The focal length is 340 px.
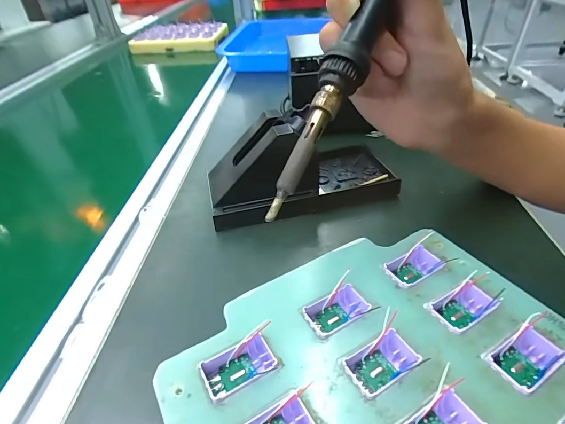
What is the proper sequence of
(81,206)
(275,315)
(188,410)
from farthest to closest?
1. (81,206)
2. (275,315)
3. (188,410)

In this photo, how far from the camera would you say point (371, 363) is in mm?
158

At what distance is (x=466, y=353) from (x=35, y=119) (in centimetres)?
122.0

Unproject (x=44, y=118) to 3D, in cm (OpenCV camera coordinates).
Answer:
(-72.6, -28.4, 103.5)

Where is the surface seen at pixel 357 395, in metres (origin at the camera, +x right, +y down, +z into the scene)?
(0.031, 0.076, 0.141)

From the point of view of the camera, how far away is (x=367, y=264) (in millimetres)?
199

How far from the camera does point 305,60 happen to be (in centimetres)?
34.6

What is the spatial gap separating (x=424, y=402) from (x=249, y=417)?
0.071 meters

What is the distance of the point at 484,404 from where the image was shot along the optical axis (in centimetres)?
13.6

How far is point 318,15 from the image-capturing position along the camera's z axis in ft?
2.578

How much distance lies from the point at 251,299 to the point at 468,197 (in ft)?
0.702

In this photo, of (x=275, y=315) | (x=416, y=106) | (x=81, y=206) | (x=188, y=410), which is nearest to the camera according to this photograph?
(x=188, y=410)

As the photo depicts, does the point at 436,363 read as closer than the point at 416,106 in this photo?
Yes

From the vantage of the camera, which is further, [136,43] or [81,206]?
[81,206]

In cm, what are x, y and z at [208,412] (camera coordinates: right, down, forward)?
(-3.0, 8.1, 13.7)

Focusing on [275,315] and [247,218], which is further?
[247,218]

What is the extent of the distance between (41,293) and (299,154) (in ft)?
4.218

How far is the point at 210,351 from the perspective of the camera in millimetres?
158

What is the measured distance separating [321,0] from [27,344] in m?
1.315

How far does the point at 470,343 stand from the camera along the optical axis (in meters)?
0.157

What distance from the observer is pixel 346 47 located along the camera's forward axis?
155 mm

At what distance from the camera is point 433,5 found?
0.541 feet

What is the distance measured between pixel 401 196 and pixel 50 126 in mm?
1154
